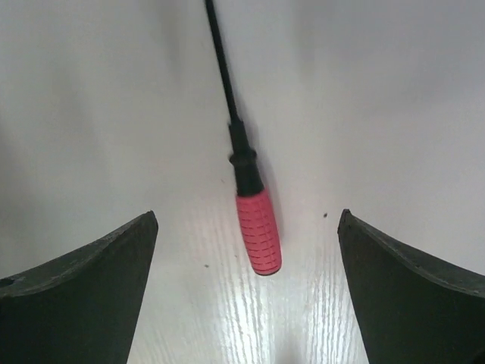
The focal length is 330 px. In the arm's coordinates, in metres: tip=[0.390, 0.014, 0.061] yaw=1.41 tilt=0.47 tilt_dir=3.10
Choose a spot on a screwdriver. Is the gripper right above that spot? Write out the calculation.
Screwdriver: pixel (258, 223)
Where the gripper would land: (251, 182)
Gap right in the image ≈ 0.004 m
Gap up in the image ≈ -0.024 m
Image right, in the arm's axes = (cos(yaw), sin(yaw)) = (cos(1.41), sin(1.41)) = (0.160, 0.987)
Image up, in the arm's axes = (-sin(yaw), cos(yaw)) = (-0.987, 0.160)
Move = gap right · image right + gap up · image up = 0.004 · (0.160, 0.987) + (-0.024) · (-0.987, 0.160) = (0.024, 0.000) m
Goal = tip + move = (0.390, 0.014) + (0.024, 0.000) = (0.414, 0.014) m
Distance to move = √(0.024² + 0.000²) = 0.024 m
Lined up (within 0.02 m)? 0.024 ≥ 0.02, so no
